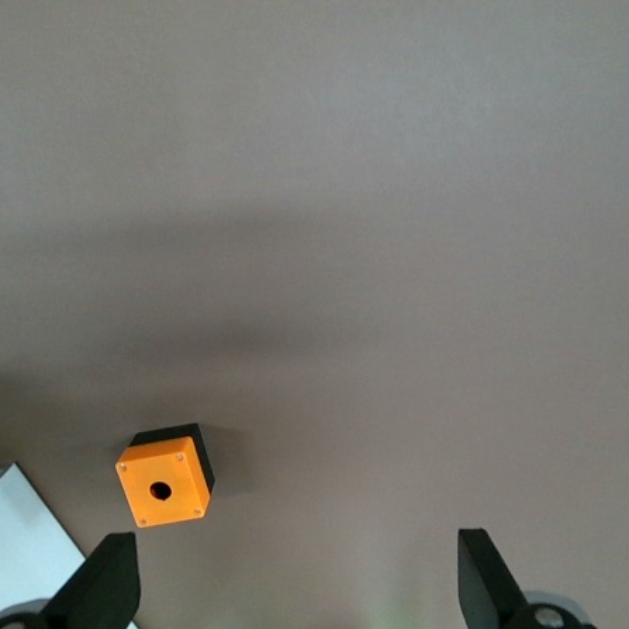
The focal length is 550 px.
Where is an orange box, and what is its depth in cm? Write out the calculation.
Location: (166, 477)
Opposite edges: (157, 429), (173, 521)
Apparent size = √((173 − 157)² + (521 − 429)²) = 93 px
Physical size ≈ 9.6 cm
Distance from the camera = focal length × physical size / apparent size = 550 × 9.6 / 93 = 56.8 cm
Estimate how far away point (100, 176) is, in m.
0.505
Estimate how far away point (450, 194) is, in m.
0.516
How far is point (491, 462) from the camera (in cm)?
61.1
